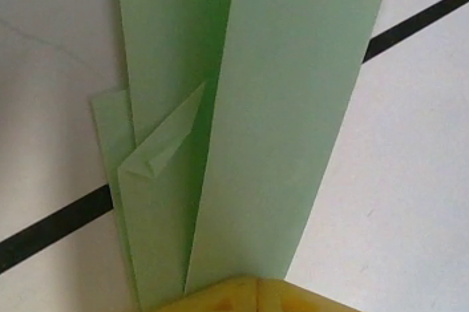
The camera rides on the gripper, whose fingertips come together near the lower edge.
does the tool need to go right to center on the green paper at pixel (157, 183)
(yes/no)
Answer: No.
